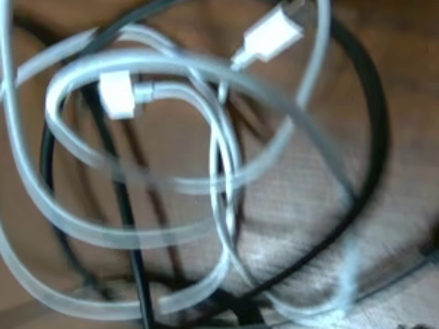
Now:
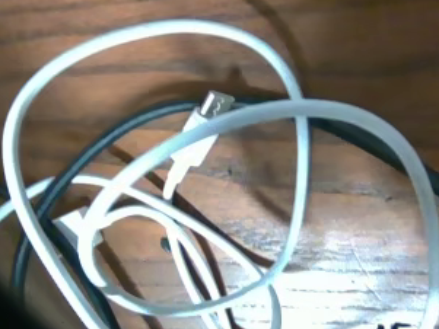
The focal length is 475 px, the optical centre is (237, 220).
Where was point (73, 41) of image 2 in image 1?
out of view
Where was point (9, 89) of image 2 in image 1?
out of view
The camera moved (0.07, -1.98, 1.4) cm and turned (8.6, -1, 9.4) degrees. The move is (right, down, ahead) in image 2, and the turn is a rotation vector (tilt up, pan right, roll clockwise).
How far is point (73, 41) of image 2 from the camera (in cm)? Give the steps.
In image 1: out of view, so can't triangulate
Depth by eye ≈ 14.9 cm
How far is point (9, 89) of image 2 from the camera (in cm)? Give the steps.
In image 1: out of view, so can't triangulate
Depth by eye ≈ 16.1 cm
